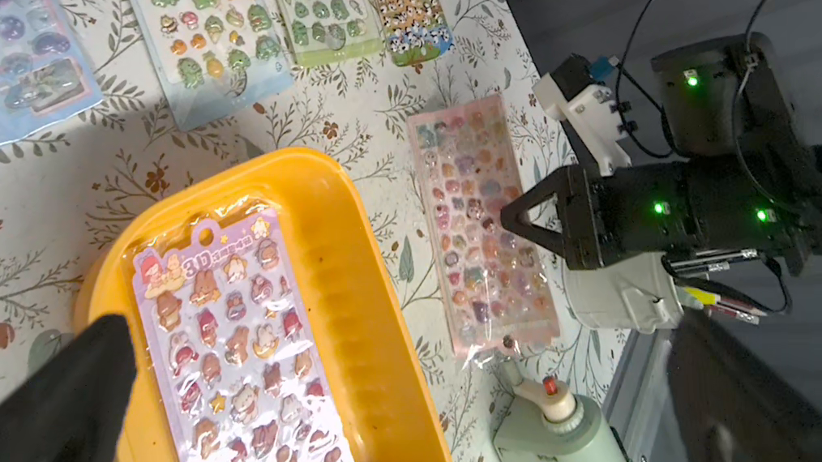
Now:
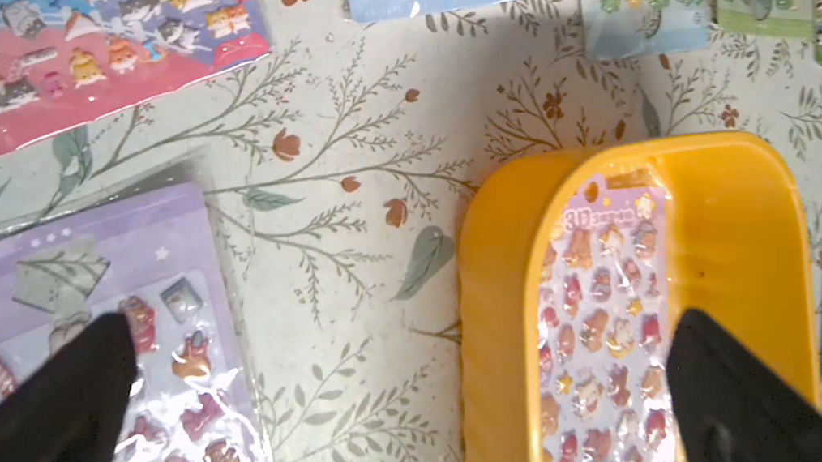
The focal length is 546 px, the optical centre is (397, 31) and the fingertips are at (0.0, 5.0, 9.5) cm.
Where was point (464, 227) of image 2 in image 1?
[75, 318]
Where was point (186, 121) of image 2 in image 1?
out of view
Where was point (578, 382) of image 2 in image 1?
[232, 395]
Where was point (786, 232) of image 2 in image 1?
[352, 204]
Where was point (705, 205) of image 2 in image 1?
[304, 207]
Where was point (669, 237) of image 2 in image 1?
[290, 243]
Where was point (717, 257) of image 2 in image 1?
[326, 241]
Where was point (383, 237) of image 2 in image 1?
out of view
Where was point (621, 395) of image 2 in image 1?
[277, 386]
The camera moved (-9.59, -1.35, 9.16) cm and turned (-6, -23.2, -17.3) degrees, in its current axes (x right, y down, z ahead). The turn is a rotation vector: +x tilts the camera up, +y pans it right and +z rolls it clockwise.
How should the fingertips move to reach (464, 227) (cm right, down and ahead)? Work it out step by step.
Same point in image 1: (75, 318)
Lens distortion: small
Without the rotation = (75, 318) rotated by (6, 23.2, 17.3) degrees = (283, 155)
Parallax in x = 283 - 464 = -181 px
Pixels from centre = 283 - 397 = -114 px
Depth = (focal length × move right - pixels from centre × move ahead) / parallax = (546 × (-9.59) - (-114) × 9.16) / (-181) = (-5236.14 - (-1044.24)) / (-181) = -4191.9 / (-181) = 23.2 cm
Right of the camera ≈ 2.8 cm
Down from the camera ≈ 7.8 cm
From the fingertips = (right, down, depth) - fingertips = (2.8, 7.8, 23.2) - (0.0, 5.0, 9.5) = (2.8, 2.8, 13.7) cm
Would closing now pinch that exact spot? no
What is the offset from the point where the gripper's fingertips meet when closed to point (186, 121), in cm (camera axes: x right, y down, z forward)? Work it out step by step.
Same point in image 1: out of view, so can't triangulate
Estimated depth ≈ 19.9 cm
Right of the camera ≈ -7.7 cm
Down from the camera ≈ 3.1 cm
From the fingertips = (right, down, depth) - fingertips = (-7.7, 3.1, 19.9) - (0.0, 5.0, 9.5) = (-7.7, -1.9, 10.4) cm
Would closing now pinch that exact spot? no
